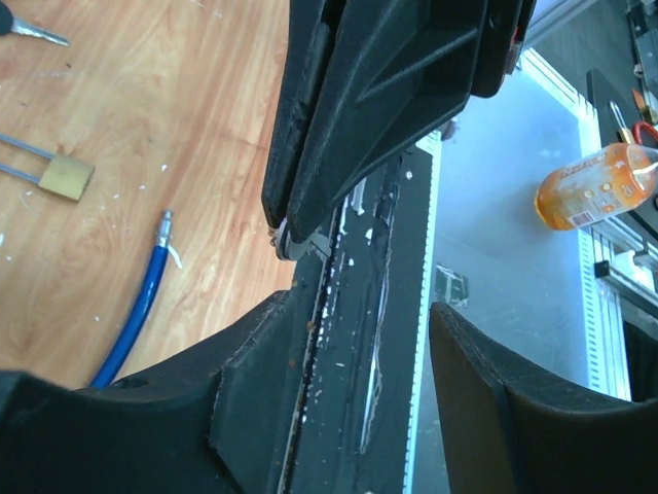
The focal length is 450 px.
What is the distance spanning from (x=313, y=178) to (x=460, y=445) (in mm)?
68

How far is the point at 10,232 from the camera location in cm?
31.4

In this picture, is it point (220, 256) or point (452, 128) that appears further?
point (452, 128)

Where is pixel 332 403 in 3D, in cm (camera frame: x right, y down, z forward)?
(0.4, 14.2, 40.2)

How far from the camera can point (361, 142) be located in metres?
0.12

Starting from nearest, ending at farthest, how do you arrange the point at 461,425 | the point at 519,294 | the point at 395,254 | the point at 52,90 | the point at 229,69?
the point at 461,425 < the point at 52,90 < the point at 229,69 < the point at 395,254 < the point at 519,294

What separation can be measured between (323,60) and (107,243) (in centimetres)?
29.4

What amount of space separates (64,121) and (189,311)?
0.17 meters

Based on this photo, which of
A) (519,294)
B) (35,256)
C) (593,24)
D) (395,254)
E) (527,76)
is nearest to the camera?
(35,256)

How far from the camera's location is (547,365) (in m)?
0.59

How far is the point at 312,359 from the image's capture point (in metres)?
0.41

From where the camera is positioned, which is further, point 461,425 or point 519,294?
point 519,294

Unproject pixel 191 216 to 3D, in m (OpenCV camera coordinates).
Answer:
(-0.115, -0.026, 0.385)

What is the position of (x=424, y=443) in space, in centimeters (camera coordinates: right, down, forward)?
(9.6, 19.8, 44.0)

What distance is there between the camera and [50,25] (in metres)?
0.37

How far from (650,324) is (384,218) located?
2.849 ft

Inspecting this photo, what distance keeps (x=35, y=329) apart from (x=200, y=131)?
208 millimetres

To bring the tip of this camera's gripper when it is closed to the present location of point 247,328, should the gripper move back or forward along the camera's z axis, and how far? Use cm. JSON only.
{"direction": "back", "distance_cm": 3.8}

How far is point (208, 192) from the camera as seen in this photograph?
39.9cm

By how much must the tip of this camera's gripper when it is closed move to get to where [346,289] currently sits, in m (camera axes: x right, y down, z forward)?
(0.008, 0.023, 0.300)

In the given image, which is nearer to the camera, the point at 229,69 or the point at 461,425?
the point at 461,425

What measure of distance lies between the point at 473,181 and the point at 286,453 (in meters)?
0.43

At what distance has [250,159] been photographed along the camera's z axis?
0.43 metres

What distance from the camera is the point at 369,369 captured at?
0.43 m

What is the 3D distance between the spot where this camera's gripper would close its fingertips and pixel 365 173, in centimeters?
4.7

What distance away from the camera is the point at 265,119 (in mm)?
456

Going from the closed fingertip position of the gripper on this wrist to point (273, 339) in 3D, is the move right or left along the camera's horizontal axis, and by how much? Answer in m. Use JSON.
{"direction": "left", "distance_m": 0.025}
